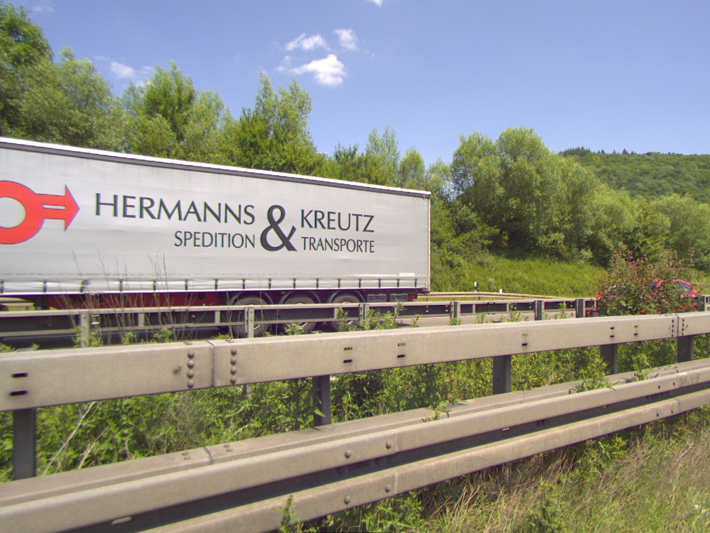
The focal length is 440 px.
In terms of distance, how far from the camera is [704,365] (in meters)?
3.73

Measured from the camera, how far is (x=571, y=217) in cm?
3997

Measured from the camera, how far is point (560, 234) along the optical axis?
4290cm

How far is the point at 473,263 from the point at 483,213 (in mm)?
5466

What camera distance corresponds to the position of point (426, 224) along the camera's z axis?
13.5 metres

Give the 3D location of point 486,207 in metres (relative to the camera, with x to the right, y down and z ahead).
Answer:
(11.71, -5.02, 39.02)

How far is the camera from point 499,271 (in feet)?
107

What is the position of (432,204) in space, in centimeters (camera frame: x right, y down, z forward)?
(244, -187, 1378)

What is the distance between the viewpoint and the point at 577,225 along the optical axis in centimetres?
4106

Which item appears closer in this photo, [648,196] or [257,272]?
[257,272]

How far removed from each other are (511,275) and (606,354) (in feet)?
103

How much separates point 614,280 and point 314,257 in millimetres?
7202

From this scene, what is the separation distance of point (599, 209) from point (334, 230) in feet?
127

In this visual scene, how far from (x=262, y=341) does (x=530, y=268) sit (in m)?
30.9

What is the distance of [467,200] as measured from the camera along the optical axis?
114 ft

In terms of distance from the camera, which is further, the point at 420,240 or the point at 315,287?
the point at 420,240

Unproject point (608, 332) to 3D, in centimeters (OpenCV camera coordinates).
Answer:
(196, 49, 340)

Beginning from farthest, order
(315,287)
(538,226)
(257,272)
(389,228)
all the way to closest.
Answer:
(538,226)
(389,228)
(315,287)
(257,272)

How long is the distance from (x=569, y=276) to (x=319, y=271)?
104 ft

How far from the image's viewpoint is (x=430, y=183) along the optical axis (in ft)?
118

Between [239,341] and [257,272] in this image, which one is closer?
[239,341]

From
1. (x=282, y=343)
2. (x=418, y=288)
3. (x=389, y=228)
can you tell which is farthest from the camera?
(x=418, y=288)

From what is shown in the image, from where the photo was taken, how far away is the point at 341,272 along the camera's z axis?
1211 cm
